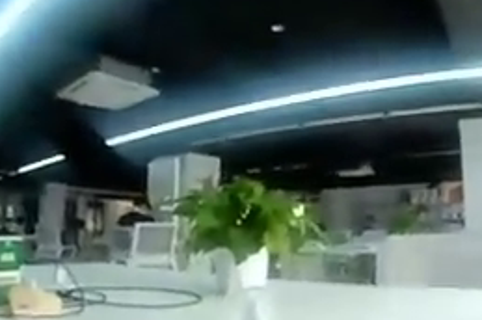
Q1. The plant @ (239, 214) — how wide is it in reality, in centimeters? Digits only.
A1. 19.4

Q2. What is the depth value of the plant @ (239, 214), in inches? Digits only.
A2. 38.2

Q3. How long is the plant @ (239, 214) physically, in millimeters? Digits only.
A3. 301

